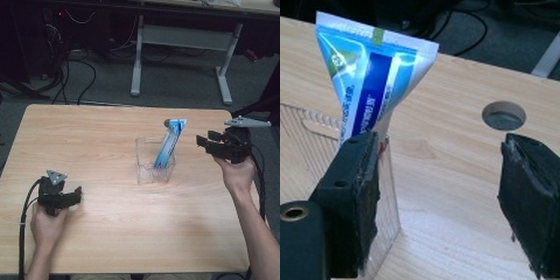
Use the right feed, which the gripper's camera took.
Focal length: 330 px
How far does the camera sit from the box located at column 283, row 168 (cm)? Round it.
28 cm.
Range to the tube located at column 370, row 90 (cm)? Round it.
16 cm.
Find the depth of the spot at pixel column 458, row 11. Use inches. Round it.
70 in.
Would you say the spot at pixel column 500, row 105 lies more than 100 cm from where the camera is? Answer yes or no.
No.
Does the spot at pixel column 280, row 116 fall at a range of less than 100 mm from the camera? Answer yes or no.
No.
